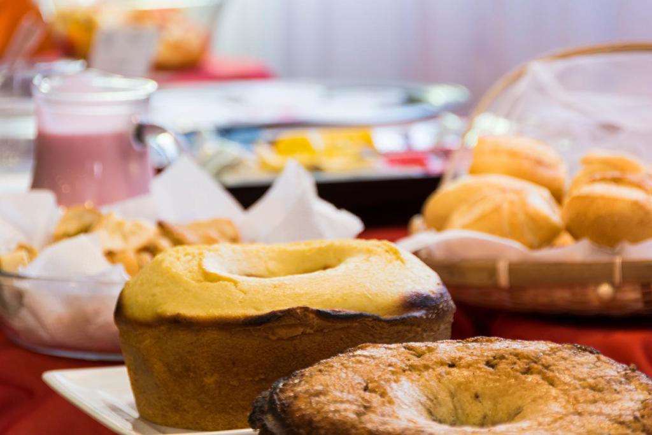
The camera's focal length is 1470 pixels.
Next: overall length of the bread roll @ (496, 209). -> 12 centimeters
